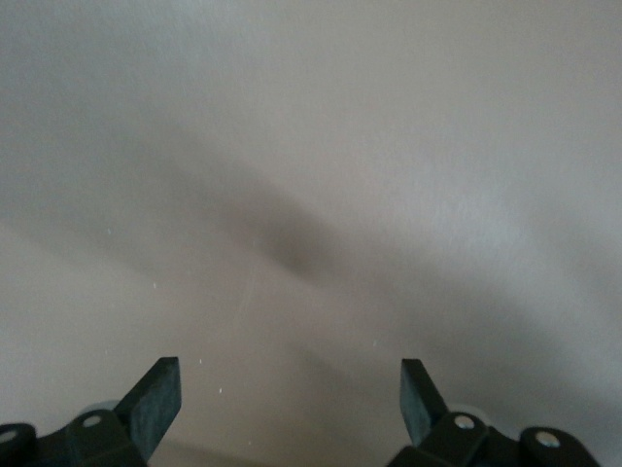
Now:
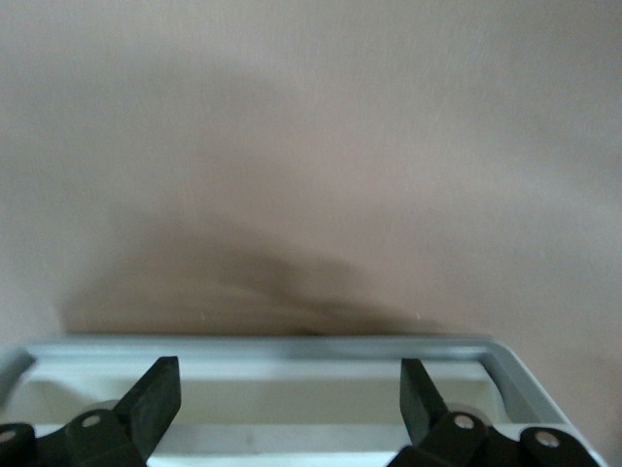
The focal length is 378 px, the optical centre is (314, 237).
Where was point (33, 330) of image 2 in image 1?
out of view
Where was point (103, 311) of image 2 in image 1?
out of view
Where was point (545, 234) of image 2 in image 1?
out of view
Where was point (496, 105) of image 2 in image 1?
out of view
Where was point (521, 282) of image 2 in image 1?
out of view
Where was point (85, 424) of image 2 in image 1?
on the gripper
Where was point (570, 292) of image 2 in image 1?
out of view
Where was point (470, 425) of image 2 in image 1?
on the gripper
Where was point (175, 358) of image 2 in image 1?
on the gripper
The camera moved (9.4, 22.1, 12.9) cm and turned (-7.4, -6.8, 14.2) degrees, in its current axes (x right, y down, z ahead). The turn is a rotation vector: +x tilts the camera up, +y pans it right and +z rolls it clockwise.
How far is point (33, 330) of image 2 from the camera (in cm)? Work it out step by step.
Match in image 1: out of view, so can't triangulate
Estimated depth: about 22.6 cm
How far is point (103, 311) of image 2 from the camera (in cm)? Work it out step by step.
Match in image 1: out of view, so can't triangulate
Estimated depth: about 22.0 cm
